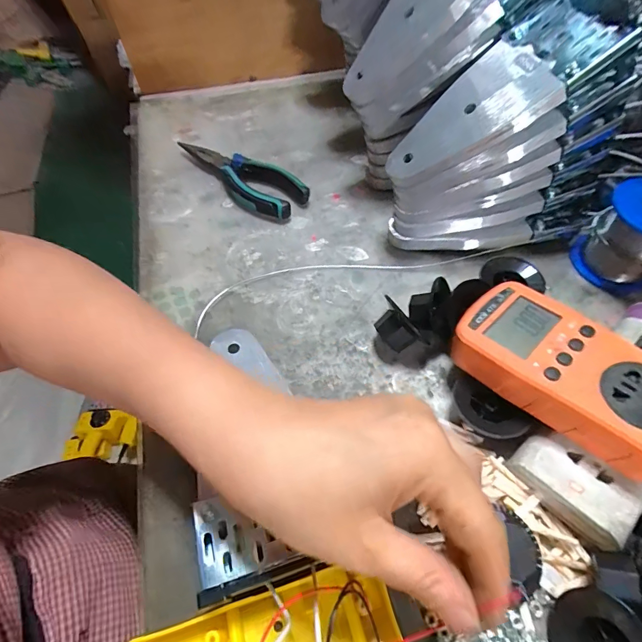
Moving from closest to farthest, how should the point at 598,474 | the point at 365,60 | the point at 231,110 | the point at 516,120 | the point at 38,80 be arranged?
1. the point at 598,474
2. the point at 516,120
3. the point at 365,60
4. the point at 231,110
5. the point at 38,80

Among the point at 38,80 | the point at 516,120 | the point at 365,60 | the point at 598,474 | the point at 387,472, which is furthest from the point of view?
the point at 38,80

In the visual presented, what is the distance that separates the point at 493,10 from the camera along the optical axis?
0.904ft

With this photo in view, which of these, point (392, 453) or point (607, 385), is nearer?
point (392, 453)

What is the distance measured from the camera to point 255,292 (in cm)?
32.8

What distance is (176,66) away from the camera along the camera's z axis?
1.801ft

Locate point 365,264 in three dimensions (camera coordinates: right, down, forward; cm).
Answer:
(3.9, -5.0, 34.5)

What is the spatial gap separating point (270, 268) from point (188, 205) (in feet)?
0.392

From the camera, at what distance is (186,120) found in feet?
1.501

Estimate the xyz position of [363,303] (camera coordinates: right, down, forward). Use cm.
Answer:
(3.5, -1.4, 32.1)

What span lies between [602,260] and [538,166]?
4.24 inches

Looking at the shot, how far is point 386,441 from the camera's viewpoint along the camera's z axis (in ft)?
0.466

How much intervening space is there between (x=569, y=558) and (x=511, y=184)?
0.821 feet

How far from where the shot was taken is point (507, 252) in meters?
0.335

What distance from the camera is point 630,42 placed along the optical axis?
0.764 ft

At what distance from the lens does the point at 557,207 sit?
0.329 metres

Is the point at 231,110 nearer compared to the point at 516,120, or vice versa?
the point at 516,120

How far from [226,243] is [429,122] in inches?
7.74

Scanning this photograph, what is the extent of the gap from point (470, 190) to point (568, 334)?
0.130 metres

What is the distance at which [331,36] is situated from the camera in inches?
18.31

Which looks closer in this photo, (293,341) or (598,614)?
(598,614)

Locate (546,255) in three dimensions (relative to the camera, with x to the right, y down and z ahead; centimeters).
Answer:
(20.1, -5.9, 34.9)

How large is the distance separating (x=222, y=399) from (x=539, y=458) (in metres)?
0.187
